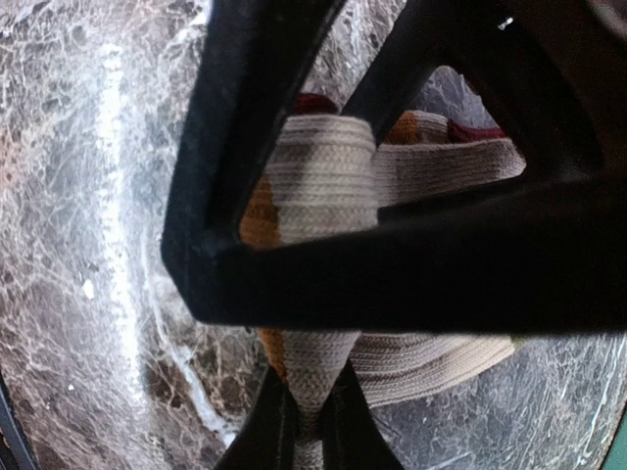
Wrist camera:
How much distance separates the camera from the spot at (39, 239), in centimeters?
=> ~7.5 cm
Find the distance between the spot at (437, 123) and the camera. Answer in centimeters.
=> ~9.8 cm
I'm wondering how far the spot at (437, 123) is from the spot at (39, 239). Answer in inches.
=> ~4.9 in
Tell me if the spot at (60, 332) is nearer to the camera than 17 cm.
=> yes
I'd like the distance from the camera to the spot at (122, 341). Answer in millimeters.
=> ~83 mm
